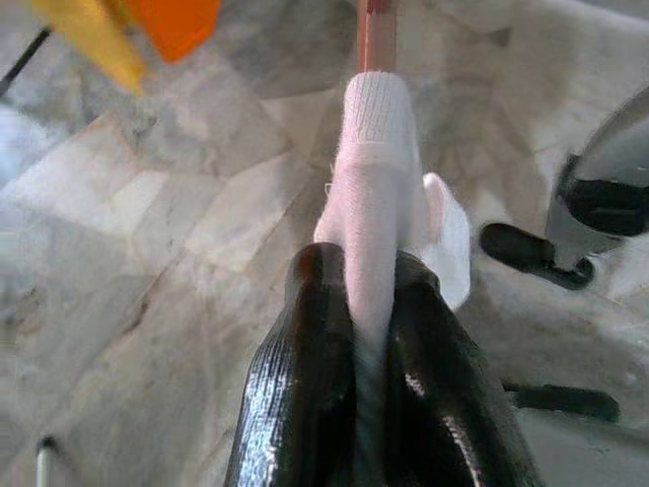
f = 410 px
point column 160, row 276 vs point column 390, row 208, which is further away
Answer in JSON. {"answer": "point column 160, row 276"}
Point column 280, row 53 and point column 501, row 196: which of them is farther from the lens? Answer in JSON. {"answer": "point column 280, row 53"}
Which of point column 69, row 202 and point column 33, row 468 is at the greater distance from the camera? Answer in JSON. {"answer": "point column 69, row 202"}
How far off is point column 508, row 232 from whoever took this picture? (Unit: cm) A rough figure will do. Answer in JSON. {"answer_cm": 72}
